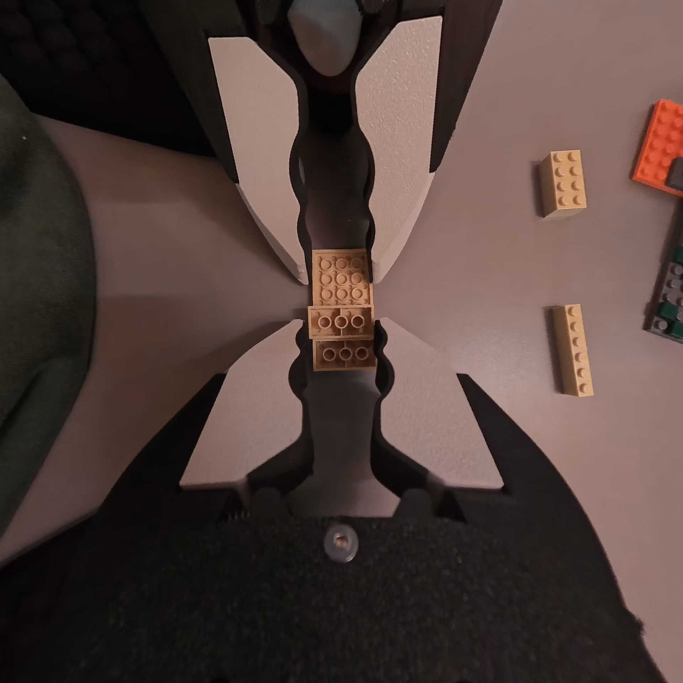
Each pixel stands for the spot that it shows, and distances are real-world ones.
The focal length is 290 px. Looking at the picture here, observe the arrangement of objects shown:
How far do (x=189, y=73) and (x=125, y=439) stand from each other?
16.4 centimetres

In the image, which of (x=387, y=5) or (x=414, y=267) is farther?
(x=414, y=267)

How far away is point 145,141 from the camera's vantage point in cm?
15.7

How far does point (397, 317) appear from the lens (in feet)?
0.521

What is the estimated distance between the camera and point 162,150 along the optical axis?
0.160 m

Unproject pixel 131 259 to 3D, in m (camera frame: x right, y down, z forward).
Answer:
(-0.115, -0.045, 0.157)

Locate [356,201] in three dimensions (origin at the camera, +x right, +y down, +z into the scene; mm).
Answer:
(9, -79, 161)

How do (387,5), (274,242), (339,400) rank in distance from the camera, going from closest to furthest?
1. (387,5)
2. (274,242)
3. (339,400)

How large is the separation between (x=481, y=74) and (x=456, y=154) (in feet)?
0.166

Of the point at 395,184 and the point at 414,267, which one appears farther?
the point at 414,267

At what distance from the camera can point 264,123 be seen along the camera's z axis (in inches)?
3.97

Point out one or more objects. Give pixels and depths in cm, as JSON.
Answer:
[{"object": "long tan brick", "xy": [573, 350], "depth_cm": 14.9}, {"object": "wider tan brick", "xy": [562, 183], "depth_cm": 15.2}, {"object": "orange plate", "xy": [661, 148], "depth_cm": 16.2}]

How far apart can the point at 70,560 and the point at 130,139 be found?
215 mm

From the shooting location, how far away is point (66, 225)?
0.471ft

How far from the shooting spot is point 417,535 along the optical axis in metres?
0.050

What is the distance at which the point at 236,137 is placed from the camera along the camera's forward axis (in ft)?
0.340

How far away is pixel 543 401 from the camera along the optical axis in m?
0.158

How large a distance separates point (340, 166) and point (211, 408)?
14.8cm
